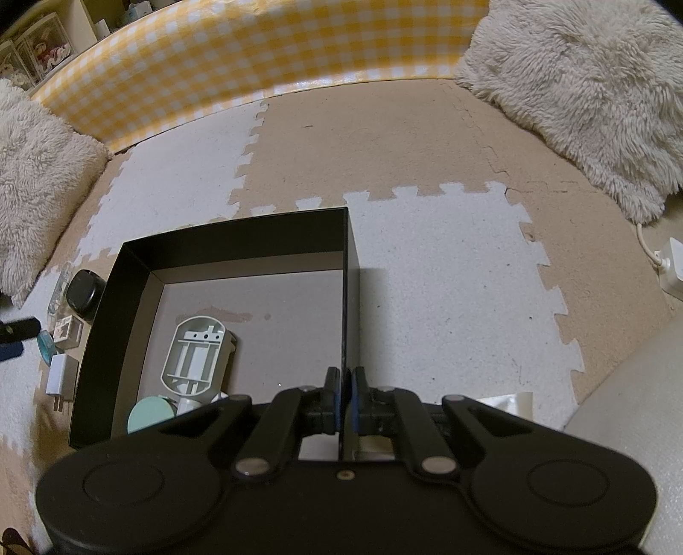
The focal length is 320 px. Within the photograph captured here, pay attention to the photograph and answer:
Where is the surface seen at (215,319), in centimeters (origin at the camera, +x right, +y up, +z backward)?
(-10.3, -1.8, -23.1)

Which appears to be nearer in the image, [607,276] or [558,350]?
[558,350]

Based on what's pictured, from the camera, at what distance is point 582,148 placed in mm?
267

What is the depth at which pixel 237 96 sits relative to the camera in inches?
18.17

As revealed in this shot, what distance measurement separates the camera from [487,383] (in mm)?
203

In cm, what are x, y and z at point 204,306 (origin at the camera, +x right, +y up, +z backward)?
(-12.9, -0.9, -26.4)

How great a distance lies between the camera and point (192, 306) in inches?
10.46

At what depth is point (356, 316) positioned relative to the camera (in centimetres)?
20.9

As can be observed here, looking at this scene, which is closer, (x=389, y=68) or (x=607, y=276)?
(x=607, y=276)

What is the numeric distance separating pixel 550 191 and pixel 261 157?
347mm

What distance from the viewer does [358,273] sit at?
23.5 centimetres

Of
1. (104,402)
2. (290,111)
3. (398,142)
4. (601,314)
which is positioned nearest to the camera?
(104,402)

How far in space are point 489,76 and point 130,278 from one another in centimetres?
50.1

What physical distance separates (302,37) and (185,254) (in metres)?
0.382

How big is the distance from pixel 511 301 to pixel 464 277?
4.4cm

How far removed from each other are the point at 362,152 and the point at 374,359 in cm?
24.1

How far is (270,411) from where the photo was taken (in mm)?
77

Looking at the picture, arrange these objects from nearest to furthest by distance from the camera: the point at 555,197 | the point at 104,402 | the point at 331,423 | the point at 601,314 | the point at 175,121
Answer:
the point at 331,423 → the point at 104,402 → the point at 601,314 → the point at 555,197 → the point at 175,121

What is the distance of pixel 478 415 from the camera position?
0.075 m

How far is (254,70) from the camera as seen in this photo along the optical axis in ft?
1.352

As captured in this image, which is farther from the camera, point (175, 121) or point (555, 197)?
point (175, 121)

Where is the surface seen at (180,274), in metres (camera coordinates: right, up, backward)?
(-0.158, 0.020, -0.269)

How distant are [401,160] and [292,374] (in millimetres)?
251
